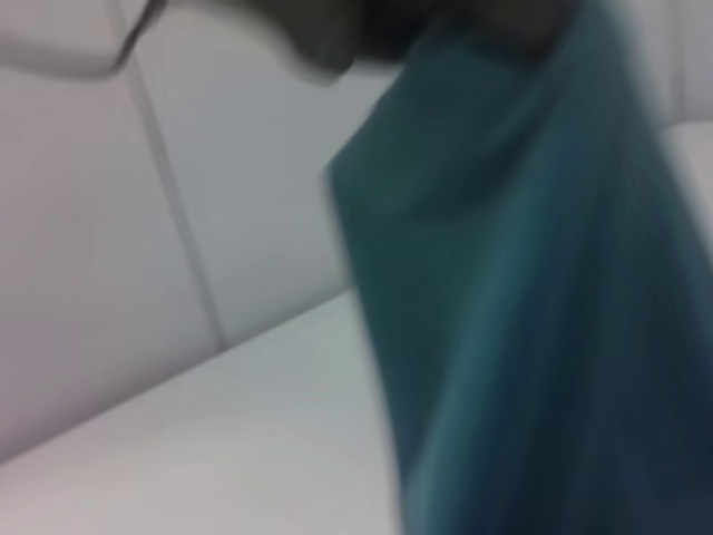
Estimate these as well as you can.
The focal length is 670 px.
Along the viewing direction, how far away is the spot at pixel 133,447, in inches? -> 20.6 in.
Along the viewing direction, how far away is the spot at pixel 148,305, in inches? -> 24.0 in.
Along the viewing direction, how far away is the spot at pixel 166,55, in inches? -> 22.9 in.
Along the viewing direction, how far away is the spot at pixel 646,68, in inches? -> 38.0 in.
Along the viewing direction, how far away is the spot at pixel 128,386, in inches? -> 24.0 in.
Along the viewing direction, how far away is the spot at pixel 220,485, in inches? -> 17.3 in.
